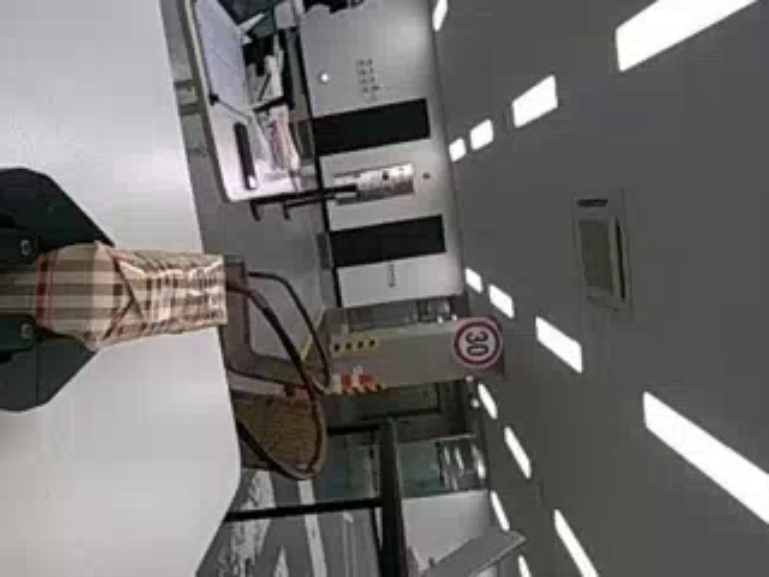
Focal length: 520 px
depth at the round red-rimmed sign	479 centimeters
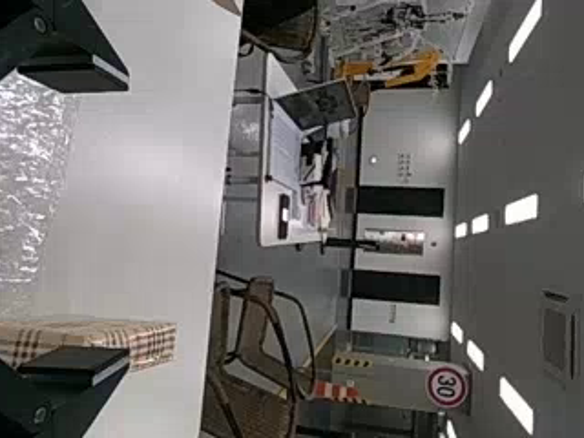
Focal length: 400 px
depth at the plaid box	23 centimeters
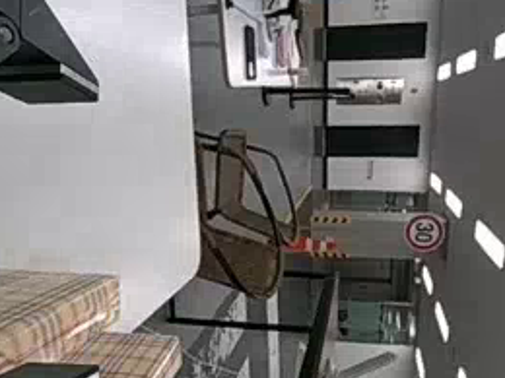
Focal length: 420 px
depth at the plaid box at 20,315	21 centimeters
